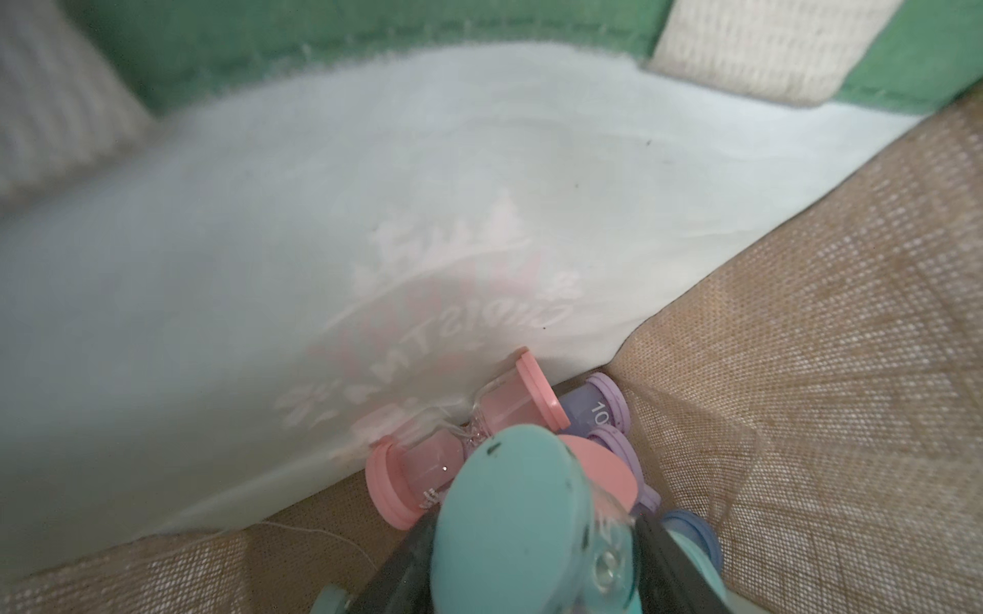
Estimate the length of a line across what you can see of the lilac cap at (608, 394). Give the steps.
True span ≈ 3.9 cm
Opposite edges: (595, 373), (629, 427)
Span in pixels = √((629 - 595)² + (427 - 373)²) = 64 px
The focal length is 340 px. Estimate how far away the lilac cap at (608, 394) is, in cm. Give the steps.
Distance from the camera = focal length × true span / span in pixels = 340 × 3.9 / 64 = 20.7 cm
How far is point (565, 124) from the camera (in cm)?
6.2
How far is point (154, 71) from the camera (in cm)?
3.8
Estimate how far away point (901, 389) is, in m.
0.114
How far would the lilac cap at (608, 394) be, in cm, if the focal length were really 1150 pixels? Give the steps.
Distance from the camera = focal length × true span / span in pixels = 1150 × 3.9 / 64 = 70.1 cm
